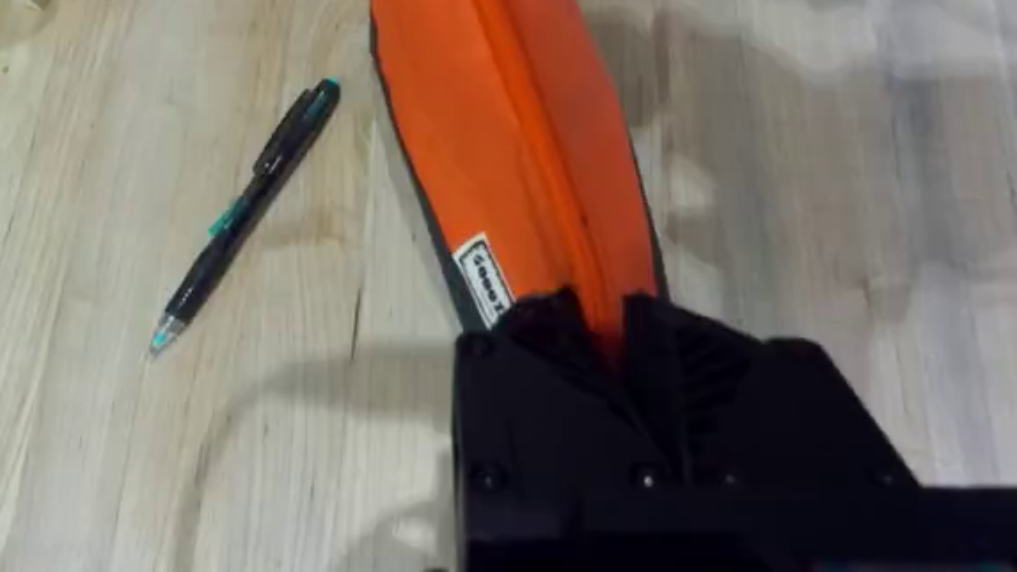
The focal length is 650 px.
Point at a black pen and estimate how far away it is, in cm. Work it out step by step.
Pixel: (304, 119)
Opposite edges: (149, 350), (331, 80)
Size in pixels = √((331 - 149)² + (350 - 80)²) = 326 px
Physical size ≈ 14.6 cm
Depth = focal length · physical size / size in pixels = 650 · 14.6 / 326 = 29.1 cm
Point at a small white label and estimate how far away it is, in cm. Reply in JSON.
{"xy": [474, 258], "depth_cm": 21.3}
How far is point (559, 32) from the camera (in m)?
0.21
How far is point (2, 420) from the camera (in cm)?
28.0
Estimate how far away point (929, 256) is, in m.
0.27
